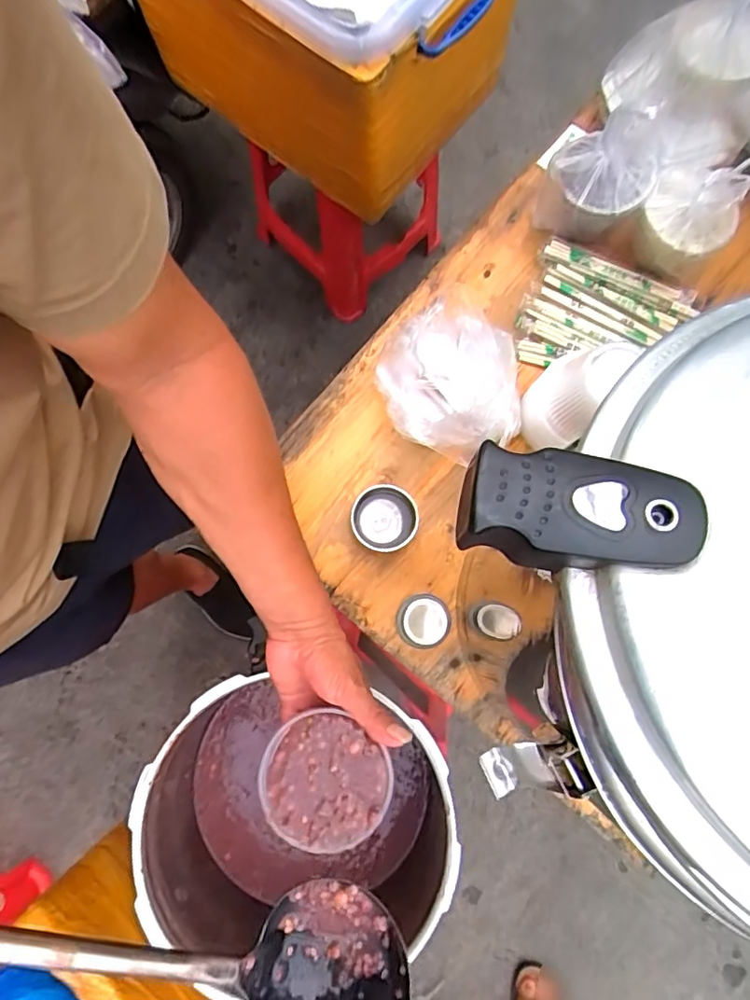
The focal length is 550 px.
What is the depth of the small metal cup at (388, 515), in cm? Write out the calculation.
Edges: (384, 484), (384, 553)
True span ≈ 7.6 cm
Span in the image = 553 − 484 = 69 px
Distance = focal length × true span ÷ span in the image = 550 × 7.6 ÷ 69 = 60.6 cm
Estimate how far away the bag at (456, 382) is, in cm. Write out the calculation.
Edges: (459, 307), (459, 463)
True span ≈ 17.3 cm
Span in the image = 463 − 307 = 156 px
Distance = focal length × true span ÷ span in the image = 550 × 17.3 ÷ 156 = 61.0 cm
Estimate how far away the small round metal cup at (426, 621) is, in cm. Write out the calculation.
Edges: (423, 594), (423, 649)
True span ≈ 6.0 cm
Span in the image = 649 − 594 = 55 px
Distance = focal length × true span ÷ span in the image = 550 × 6.0 ÷ 55 = 60.0 cm
